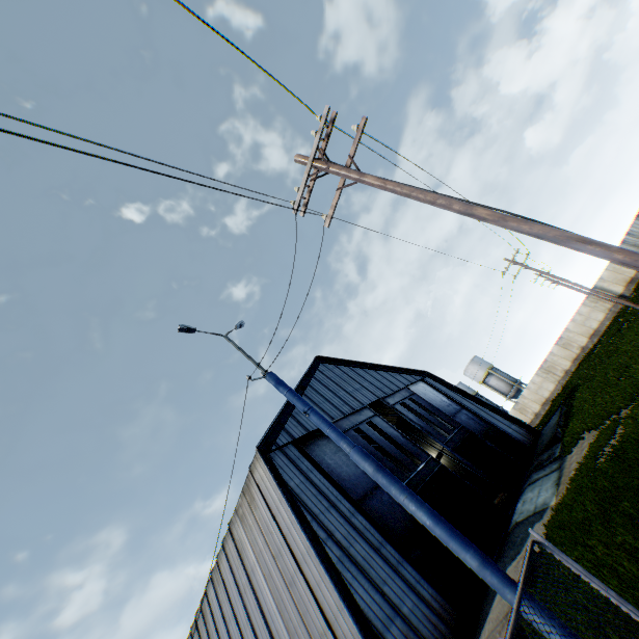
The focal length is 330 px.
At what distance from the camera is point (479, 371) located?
2259 inches

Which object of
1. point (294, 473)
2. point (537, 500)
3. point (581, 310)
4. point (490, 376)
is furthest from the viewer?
point (490, 376)

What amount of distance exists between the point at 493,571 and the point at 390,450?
1640cm

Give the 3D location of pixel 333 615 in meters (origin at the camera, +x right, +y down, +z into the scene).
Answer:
(0.49, 10.73, 11.99)

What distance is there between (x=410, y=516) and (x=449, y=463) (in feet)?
67.4

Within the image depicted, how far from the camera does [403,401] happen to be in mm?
27192

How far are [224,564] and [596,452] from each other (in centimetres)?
1956

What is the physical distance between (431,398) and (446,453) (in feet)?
30.4

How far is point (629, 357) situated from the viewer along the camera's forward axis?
18.6 meters

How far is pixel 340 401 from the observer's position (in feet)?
79.1

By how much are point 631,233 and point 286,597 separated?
1179 inches

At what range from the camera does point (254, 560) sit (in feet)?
53.5

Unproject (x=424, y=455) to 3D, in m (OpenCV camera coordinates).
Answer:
(6.75, 8.77, 21.46)

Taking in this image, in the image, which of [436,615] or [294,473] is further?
[294,473]

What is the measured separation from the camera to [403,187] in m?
6.32

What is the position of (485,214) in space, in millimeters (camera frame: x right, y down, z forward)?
(2709, -1709, 5470)

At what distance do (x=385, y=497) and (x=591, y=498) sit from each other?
31.3 feet

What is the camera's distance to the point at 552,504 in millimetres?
16109

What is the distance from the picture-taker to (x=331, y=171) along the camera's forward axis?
7342 mm

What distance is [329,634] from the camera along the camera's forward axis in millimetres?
12058

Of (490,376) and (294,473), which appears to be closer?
(294,473)

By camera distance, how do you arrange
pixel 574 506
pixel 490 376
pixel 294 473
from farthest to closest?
pixel 490 376 > pixel 294 473 > pixel 574 506
